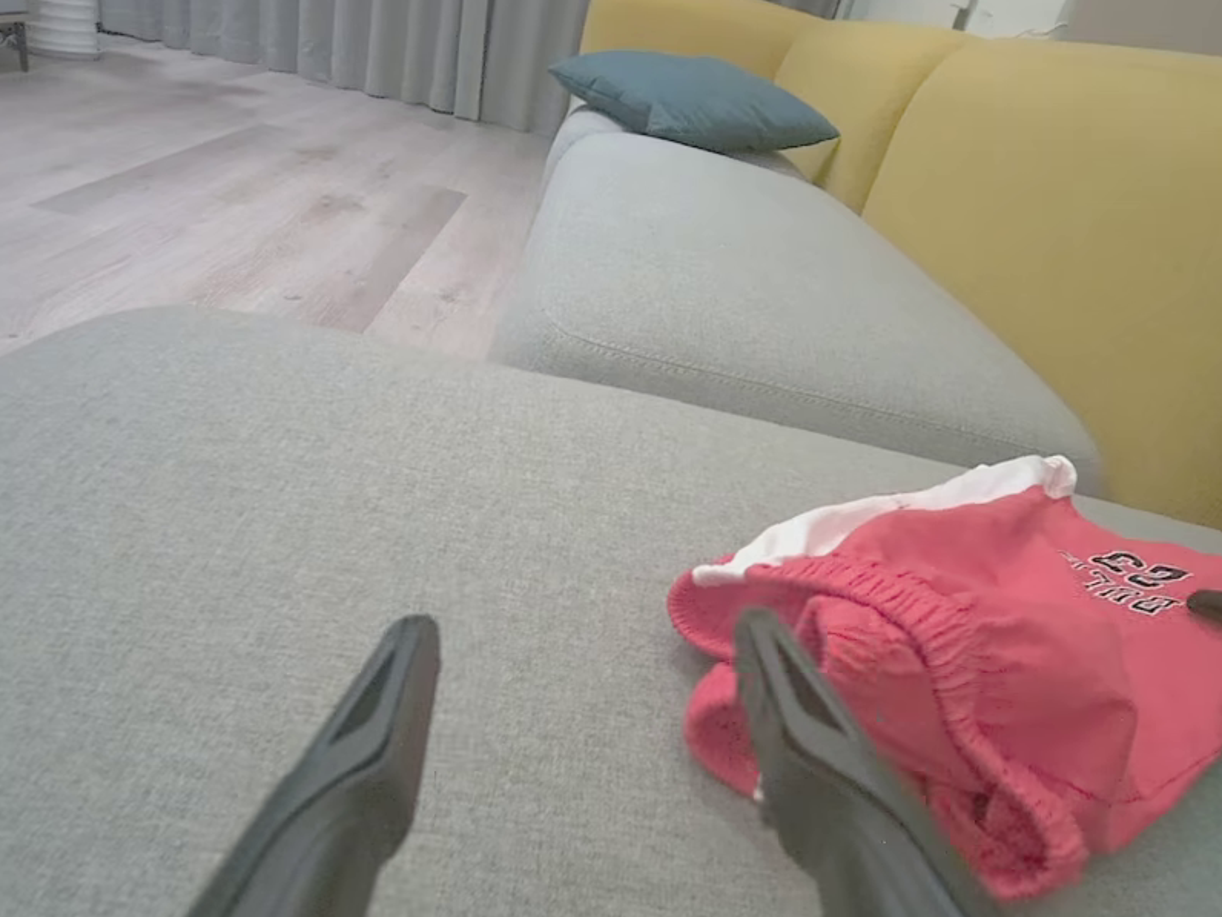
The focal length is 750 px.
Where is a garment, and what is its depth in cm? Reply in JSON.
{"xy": [1015, 655], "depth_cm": 19.4}
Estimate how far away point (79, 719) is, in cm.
19.5
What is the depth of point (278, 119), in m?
2.52
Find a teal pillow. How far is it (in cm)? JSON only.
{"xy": [694, 102], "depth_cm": 150.5}
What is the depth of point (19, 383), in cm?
32.8
